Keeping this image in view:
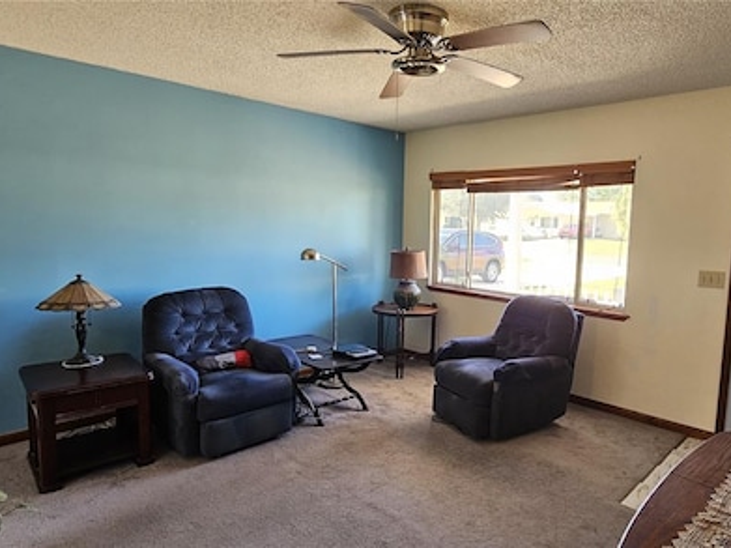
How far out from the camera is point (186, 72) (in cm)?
348

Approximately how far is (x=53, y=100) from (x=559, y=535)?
3.74 metres

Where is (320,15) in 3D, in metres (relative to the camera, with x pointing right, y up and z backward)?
(-0.19, 1.18, -2.35)

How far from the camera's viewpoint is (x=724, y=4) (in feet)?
6.13

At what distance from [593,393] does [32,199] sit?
4.03m

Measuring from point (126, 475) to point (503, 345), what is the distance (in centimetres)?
255

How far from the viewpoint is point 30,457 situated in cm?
315

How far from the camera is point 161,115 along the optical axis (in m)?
3.77

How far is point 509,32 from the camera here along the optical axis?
1.94 metres

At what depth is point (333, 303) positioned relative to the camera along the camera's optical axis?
4794 mm

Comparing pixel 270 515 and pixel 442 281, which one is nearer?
pixel 270 515

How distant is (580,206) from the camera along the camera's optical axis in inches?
150

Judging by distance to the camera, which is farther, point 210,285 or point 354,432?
point 210,285

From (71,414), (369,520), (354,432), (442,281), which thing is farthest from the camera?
(442,281)

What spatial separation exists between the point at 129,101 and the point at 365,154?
2.02 m

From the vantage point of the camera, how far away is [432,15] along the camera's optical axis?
217 centimetres

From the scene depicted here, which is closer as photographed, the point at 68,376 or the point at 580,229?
the point at 68,376

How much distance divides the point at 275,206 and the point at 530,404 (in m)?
2.60

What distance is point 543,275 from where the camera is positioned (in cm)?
418

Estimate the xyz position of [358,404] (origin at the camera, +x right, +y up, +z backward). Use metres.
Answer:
(-0.03, -1.00, -3.89)

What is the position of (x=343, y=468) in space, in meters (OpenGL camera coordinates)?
(-0.11, -1.11, -2.92)

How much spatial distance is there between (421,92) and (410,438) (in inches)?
94.5

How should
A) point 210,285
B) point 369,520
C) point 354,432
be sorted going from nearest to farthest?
point 369,520 < point 354,432 < point 210,285
